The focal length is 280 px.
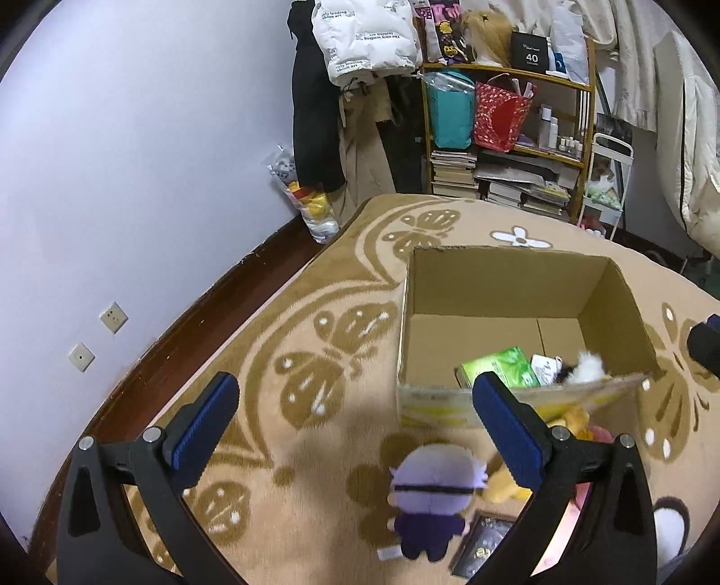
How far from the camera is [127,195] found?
0.64m

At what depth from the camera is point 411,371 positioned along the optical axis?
29.1cm

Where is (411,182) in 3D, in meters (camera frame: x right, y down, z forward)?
(0.254, -0.513, 1.189)

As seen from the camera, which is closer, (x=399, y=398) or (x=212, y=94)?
(x=399, y=398)

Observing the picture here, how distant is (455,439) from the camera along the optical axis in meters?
0.23

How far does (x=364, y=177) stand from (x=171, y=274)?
34.75 inches

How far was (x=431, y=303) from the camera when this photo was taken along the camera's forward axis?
32.0 cm

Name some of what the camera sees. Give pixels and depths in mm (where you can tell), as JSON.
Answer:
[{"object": "purple-haired doll", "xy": [434, 491], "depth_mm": 169}, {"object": "wall", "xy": [113, 180]}, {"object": "open cardboard box", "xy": [495, 288], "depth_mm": 282}, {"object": "white fluffy plush", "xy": [590, 367], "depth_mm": 193}, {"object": "green tissue pack", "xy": [502, 371]}]

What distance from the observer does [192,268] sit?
96.0cm

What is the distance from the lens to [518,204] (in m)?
1.02

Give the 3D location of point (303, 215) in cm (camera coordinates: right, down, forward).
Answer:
(-24.3, -36.1, 123.3)

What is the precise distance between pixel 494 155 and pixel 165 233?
1.33 m

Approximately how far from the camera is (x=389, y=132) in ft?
3.38

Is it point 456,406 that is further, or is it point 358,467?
point 358,467

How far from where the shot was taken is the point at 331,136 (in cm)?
93.9

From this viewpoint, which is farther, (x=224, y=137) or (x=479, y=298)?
(x=224, y=137)

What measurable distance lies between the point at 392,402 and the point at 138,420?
105.3cm

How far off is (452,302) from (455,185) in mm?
952
